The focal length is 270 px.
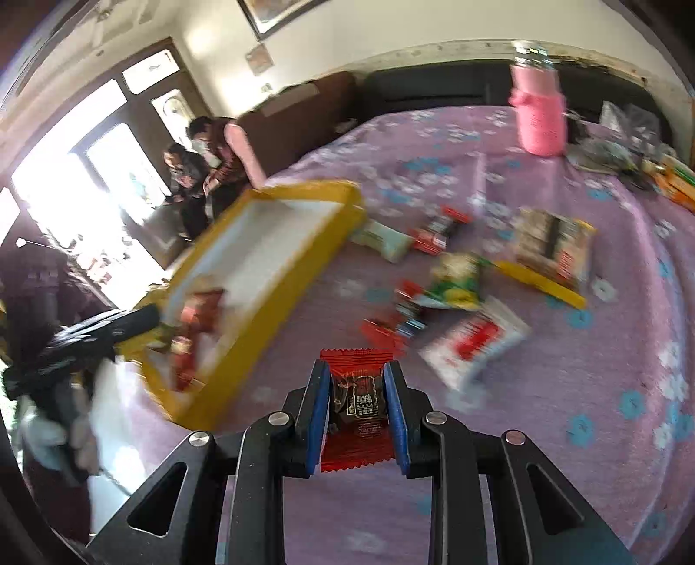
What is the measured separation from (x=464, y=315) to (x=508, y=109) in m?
0.56

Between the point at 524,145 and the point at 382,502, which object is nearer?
the point at 382,502

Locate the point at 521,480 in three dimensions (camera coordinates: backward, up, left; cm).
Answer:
(-4.5, -4.6, -4.2)

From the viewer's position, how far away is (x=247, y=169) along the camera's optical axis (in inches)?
53.36

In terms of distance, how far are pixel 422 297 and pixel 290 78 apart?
2564 millimetres

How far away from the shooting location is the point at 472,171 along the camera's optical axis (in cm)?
29.9

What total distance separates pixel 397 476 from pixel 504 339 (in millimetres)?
114

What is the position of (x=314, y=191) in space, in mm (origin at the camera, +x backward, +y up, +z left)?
(-346, 148, 55)

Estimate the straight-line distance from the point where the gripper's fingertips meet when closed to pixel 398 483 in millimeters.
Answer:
78

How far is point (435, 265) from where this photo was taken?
0.754ft

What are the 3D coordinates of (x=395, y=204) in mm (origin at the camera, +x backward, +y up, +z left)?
(-314, 117, -51)

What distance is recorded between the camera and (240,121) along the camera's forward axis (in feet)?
3.49

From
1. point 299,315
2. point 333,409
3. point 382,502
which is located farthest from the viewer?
point 299,315

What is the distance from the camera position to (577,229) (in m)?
0.17

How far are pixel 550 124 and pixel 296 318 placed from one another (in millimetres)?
430

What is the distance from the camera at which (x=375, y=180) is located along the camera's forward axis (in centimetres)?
36.0

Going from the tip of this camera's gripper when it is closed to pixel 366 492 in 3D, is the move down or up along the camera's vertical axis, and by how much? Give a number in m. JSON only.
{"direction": "down", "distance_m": 0.082}

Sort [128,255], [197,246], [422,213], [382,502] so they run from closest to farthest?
1. [382,502]
2. [422,213]
3. [197,246]
4. [128,255]

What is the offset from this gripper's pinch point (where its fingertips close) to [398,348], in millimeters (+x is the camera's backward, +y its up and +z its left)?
(-58, 0, -30)

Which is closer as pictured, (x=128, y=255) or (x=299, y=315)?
(x=299, y=315)

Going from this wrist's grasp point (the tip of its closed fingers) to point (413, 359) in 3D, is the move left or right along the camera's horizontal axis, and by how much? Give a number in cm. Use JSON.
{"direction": "right", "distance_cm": 4.0}

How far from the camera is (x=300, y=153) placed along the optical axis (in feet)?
4.61

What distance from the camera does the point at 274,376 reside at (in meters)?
0.21

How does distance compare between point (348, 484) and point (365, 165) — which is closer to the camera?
point (348, 484)

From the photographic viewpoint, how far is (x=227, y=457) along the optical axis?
2.37 inches

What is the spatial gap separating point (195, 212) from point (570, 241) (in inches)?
109.41

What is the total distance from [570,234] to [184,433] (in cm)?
39.9
